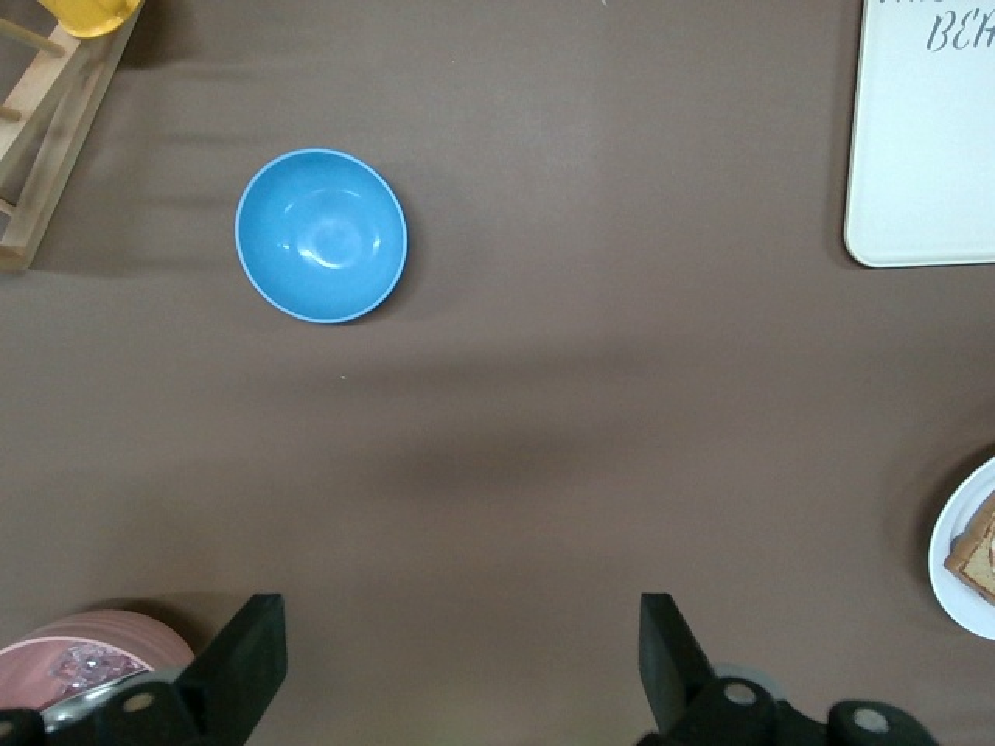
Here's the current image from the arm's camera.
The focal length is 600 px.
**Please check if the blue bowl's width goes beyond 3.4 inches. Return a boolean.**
true

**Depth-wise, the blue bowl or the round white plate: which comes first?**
blue bowl

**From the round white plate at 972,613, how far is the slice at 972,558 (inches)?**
2.5

